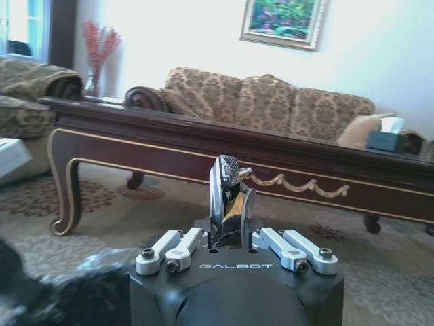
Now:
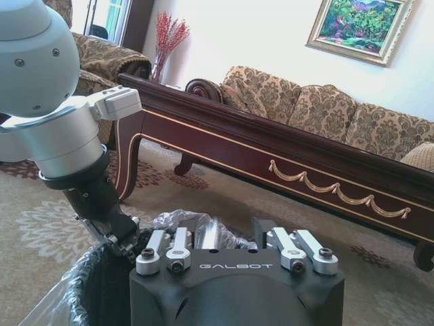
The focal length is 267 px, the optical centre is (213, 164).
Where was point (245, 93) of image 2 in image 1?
[186, 94]
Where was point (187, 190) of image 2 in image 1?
[143, 204]
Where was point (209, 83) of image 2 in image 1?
[149, 89]
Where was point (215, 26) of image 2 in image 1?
[146, 29]
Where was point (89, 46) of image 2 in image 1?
[6, 68]
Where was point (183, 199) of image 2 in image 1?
[139, 214]
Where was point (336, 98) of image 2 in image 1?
[275, 87]
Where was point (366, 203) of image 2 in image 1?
[310, 188]
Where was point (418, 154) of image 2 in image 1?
[354, 128]
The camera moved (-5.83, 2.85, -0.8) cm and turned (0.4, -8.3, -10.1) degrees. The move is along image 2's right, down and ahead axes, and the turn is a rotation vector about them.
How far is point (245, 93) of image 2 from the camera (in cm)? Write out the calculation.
Match in image 1: (186, 94)
Lens distortion: small
Without the rotation = (186, 94) rotated by (-0.4, 8.3, 10.1) degrees = (237, 96)
Parallax in x = 237 - 245 = -8 px, too small to triangulate
Estimated depth ≈ 215.7 cm
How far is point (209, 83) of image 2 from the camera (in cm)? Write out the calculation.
Match in image 1: (149, 89)
Lens distortion: small
Without the rotation = (149, 89) rotated by (-0.4, 8.3, 10.1) degrees = (202, 86)
Parallax in x = 202 - 209 = -7 px, too small to triangulate
Estimated depth ≈ 210.8 cm
